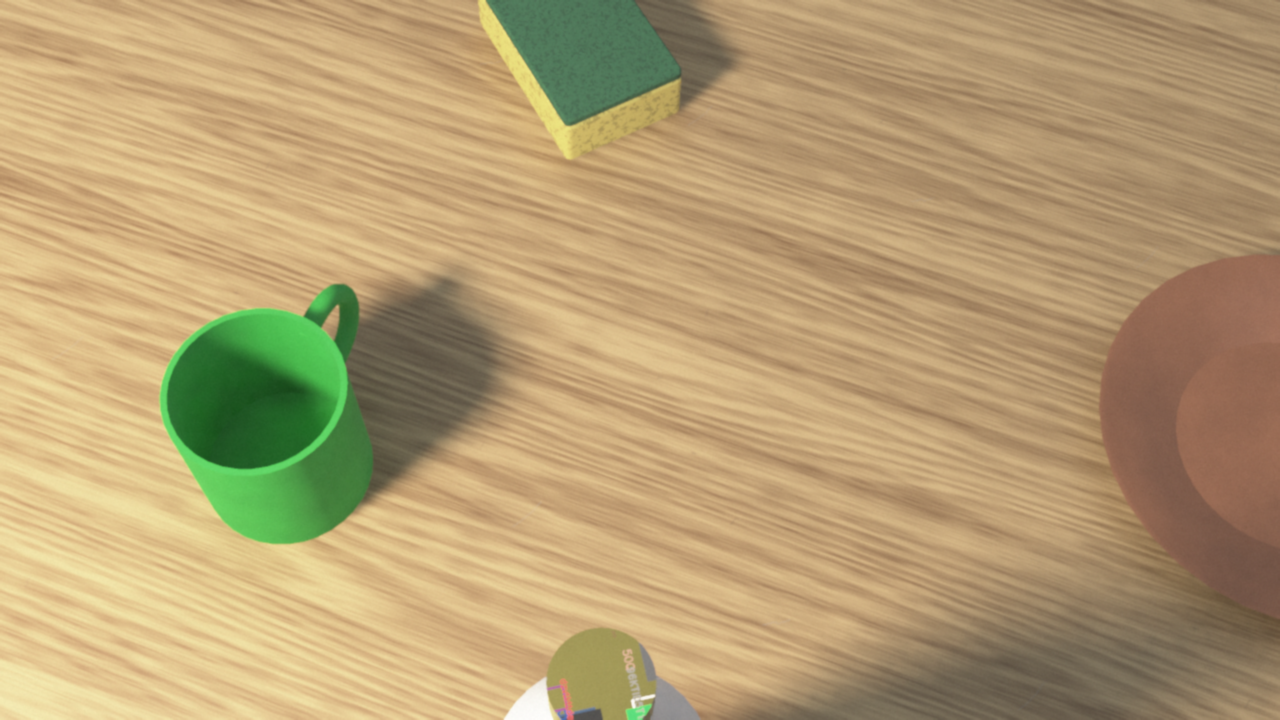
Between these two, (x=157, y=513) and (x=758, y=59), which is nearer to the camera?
(x=157, y=513)

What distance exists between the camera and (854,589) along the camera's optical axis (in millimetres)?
753

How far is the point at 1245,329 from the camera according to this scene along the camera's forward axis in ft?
2.668

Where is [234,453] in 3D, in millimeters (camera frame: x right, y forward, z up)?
(-200, 774, -46)

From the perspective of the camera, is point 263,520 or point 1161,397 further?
point 1161,397

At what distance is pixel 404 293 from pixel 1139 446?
0.381 m

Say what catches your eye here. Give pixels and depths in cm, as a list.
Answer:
- mug (270,415): 78.4 cm

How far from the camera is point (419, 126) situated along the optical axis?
2.849 feet

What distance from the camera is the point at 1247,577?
74.4 cm

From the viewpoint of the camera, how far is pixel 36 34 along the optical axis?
892 mm

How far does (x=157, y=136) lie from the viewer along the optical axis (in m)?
0.862

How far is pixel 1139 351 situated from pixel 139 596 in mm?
507

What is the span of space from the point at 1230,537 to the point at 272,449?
1.542ft

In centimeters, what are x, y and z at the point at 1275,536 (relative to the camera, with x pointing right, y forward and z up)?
(31.0, 76.5, -8.6)

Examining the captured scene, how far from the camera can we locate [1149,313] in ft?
2.634

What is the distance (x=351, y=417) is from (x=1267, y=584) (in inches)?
17.19

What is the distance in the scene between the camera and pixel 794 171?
0.860 m

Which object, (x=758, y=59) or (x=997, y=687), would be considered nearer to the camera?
(x=997, y=687)
